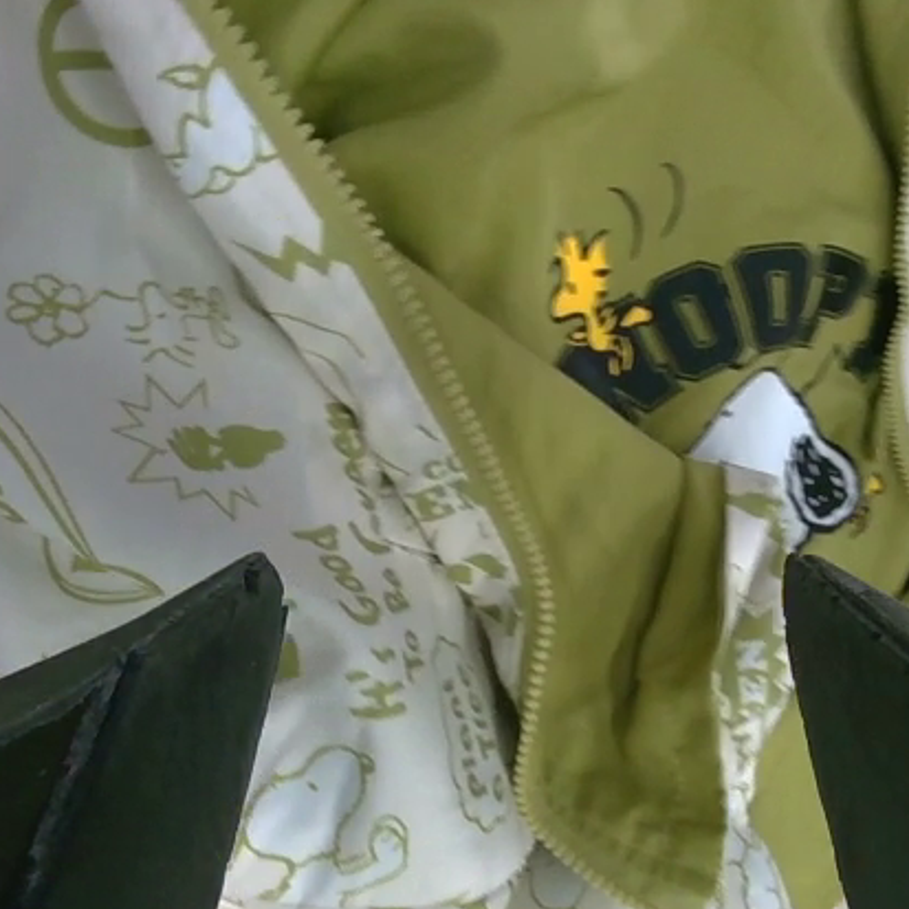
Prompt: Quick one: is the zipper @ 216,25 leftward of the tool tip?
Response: Yes.

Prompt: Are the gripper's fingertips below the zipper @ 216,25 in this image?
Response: Yes.

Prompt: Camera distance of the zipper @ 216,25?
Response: Around 6.6 inches.

